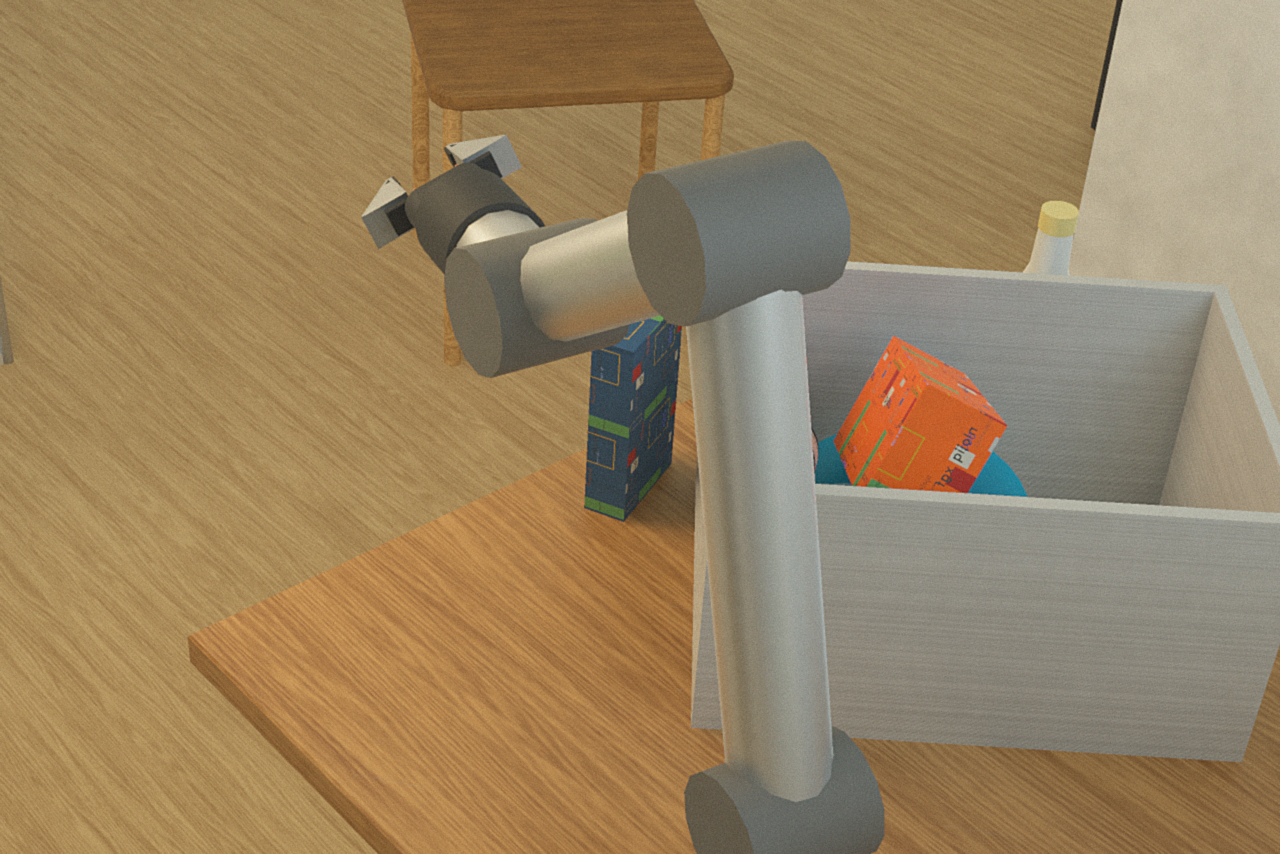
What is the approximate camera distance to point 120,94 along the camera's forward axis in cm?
370.1

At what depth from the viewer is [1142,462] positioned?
5.426ft

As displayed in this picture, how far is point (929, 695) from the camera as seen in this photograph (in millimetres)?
1423

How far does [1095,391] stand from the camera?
1.614m

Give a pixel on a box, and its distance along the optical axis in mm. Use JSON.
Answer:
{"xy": [917, 426], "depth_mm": 1369}

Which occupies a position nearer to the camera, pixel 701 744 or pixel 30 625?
pixel 701 744

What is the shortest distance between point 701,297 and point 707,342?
4.5 cm

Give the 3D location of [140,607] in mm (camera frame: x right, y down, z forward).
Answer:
(-640, 231, 2565)

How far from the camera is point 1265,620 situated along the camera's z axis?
137.1 cm

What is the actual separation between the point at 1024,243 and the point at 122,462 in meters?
1.564

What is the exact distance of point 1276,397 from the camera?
2.003 metres

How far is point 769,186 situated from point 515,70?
6.067ft

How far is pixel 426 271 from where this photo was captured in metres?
3.259

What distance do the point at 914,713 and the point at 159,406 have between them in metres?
1.752

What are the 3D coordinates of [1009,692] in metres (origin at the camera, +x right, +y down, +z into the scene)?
(0.262, 0.188, 1.418)

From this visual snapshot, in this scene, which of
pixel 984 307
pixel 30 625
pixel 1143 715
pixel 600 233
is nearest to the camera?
pixel 600 233

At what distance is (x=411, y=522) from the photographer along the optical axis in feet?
8.969

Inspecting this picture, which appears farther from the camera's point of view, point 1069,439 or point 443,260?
point 1069,439
